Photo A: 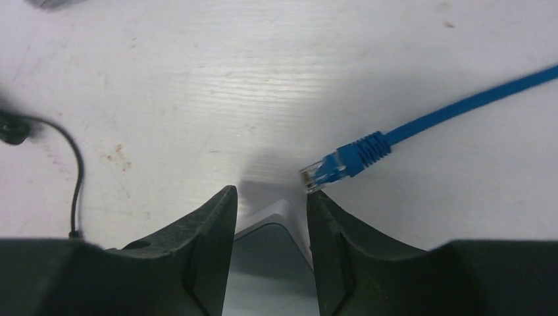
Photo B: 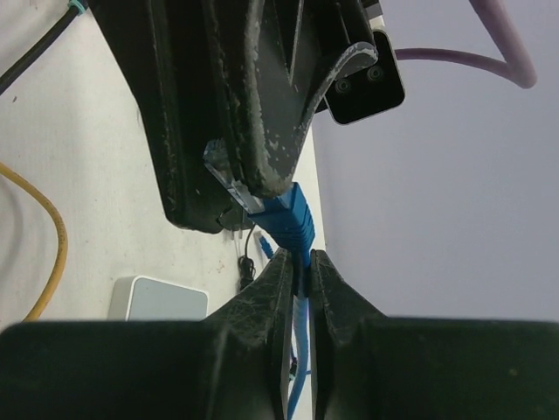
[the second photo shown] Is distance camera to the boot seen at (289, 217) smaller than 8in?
Yes.
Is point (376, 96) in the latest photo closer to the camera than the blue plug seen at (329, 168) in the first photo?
No.
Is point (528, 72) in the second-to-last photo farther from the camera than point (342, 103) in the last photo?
No.
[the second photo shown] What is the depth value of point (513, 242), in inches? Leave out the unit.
25.3
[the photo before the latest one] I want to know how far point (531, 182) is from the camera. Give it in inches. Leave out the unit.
5.2
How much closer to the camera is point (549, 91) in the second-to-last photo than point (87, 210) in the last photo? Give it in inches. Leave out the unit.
8.2
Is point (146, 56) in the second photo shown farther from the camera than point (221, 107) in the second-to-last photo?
No.
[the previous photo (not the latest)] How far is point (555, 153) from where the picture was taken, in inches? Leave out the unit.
5.1
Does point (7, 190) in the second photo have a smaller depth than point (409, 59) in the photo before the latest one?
No.
